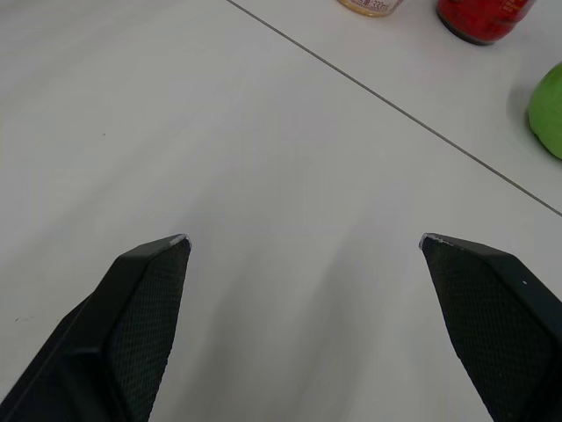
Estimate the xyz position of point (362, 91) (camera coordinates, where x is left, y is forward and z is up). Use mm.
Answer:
(-50, 217, 76)

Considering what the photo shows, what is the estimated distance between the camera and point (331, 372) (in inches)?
5.49

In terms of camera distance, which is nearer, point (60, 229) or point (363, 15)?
point (60, 229)

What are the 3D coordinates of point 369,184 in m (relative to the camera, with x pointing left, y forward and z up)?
(-0.047, 0.188, 0.015)

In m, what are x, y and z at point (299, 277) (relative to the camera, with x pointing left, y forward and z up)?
(-0.008, 0.155, -0.030)

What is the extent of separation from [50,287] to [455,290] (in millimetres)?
139

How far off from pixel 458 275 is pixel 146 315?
7.2cm

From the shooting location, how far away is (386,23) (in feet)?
0.87

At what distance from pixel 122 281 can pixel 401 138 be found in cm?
18.2

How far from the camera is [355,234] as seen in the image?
0.17 metres

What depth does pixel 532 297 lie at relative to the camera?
0.207 ft

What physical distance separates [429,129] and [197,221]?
0.16 m

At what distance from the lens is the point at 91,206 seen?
0.15m

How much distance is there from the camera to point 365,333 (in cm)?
14.9

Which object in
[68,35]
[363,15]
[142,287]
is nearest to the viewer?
[142,287]

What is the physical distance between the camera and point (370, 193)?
0.18 metres

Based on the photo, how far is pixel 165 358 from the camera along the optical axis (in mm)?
80

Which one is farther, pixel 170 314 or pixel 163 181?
pixel 163 181

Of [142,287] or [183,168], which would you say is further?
[183,168]

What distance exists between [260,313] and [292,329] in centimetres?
1.5

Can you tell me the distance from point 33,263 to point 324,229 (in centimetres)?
12.3

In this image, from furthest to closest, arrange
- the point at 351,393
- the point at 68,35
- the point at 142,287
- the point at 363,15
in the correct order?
the point at 363,15 → the point at 68,35 → the point at 351,393 → the point at 142,287

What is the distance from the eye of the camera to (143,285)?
0.226 feet
